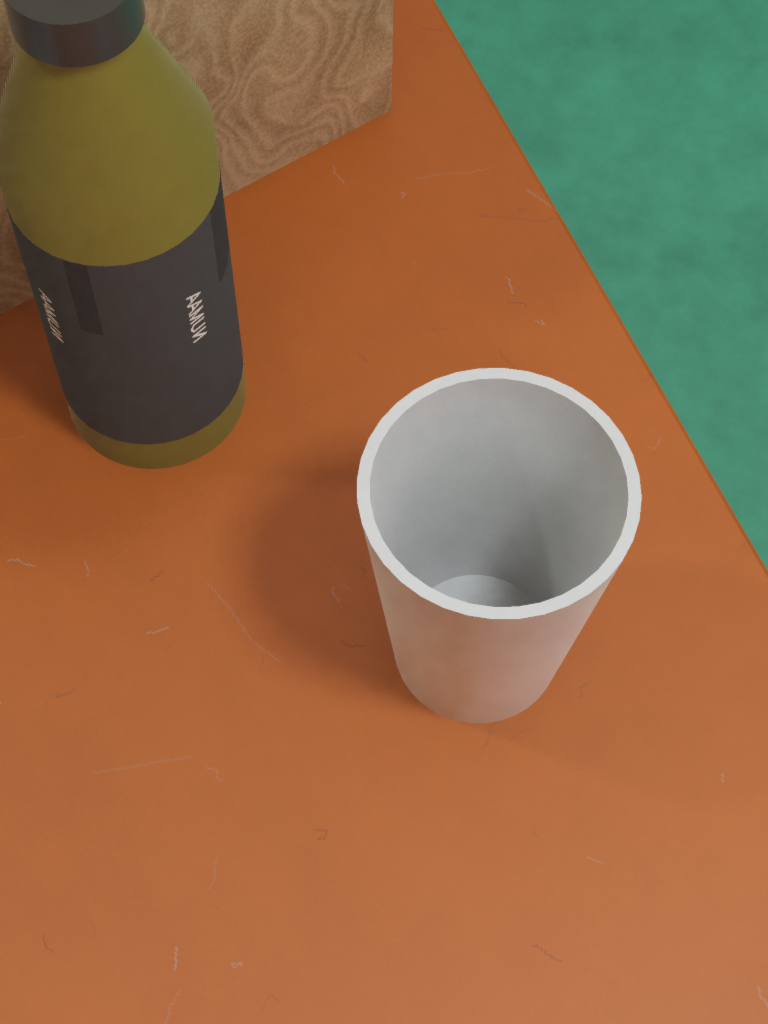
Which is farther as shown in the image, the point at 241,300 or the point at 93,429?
the point at 241,300

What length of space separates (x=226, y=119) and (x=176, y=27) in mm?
49

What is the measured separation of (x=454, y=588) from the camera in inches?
19.03

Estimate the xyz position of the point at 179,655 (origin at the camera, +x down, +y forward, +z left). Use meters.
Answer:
(0.040, 0.478, 0.058)

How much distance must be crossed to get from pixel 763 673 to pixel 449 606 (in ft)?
0.440

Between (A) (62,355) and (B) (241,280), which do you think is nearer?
(A) (62,355)

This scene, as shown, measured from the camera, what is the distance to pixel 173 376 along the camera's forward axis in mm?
463

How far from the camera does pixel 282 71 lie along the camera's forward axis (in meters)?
0.518

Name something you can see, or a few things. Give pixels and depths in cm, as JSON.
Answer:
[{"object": "bottle", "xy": [122, 229], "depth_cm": 40.1}]

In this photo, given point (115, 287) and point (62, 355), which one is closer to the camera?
point (115, 287)

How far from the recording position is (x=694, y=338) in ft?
5.050

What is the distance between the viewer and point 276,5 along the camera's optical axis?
1.617 feet

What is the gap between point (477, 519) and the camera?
0.461 metres

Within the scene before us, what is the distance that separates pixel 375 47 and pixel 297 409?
12.0 centimetres

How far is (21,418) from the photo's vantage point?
51.2cm

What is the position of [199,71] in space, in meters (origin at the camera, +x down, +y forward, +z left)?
(-0.129, 0.495, 0.054)

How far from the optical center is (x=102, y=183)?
391 mm
